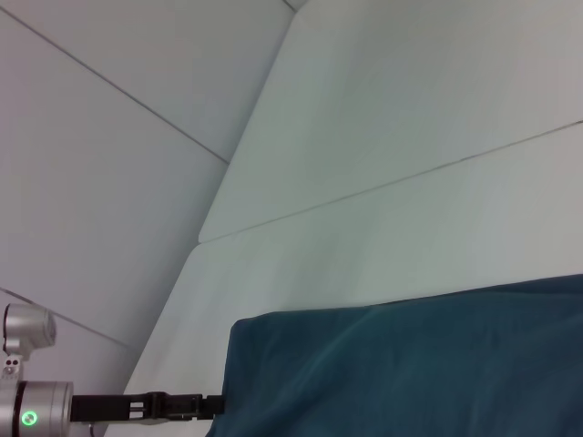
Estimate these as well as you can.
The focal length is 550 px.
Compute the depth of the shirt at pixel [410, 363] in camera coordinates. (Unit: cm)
It's roughly 42.7 cm from the lens.
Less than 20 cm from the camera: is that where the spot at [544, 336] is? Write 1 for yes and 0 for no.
0
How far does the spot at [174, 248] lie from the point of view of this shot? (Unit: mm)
Approximately 1050 mm.
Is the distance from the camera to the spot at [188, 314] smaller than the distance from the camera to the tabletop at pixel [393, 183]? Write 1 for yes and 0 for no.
0
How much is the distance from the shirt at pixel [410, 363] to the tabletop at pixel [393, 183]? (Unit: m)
Around 0.222 m.
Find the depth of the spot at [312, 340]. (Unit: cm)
About 53.8 cm.
